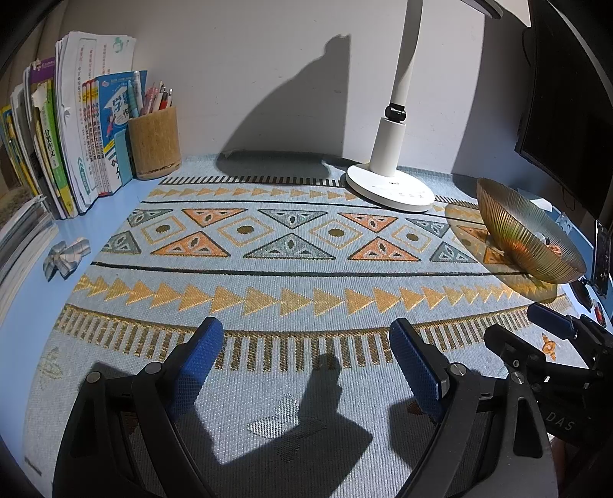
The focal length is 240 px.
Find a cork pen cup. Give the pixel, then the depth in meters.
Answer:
(154, 144), 0.307 meters

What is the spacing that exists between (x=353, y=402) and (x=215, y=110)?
46.5 cm

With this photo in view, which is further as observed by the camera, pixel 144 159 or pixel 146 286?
pixel 144 159

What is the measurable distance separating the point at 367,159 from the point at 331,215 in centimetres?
22.9

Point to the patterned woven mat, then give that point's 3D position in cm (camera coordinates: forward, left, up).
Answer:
(268, 268), at (20.6, 3.1, -1.1)

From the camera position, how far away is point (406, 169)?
1.455 ft

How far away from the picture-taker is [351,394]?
12.7 centimetres

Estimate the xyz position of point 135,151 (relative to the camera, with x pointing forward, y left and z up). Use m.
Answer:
(0.303, 0.293, 0.181)

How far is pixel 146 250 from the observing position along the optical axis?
0.204 m

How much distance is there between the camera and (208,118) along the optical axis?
0.360 m

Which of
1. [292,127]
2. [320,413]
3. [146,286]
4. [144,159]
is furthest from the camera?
[292,127]

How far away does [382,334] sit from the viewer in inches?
6.43

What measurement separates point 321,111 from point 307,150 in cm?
8.3

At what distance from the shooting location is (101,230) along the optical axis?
221 millimetres

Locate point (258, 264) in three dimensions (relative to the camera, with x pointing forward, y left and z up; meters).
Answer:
(0.208, 0.040, -0.007)

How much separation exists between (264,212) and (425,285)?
0.197 meters

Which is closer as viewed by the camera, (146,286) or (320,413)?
(320,413)

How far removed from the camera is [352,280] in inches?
8.07

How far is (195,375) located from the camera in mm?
77

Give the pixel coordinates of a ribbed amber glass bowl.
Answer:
(510, 234)
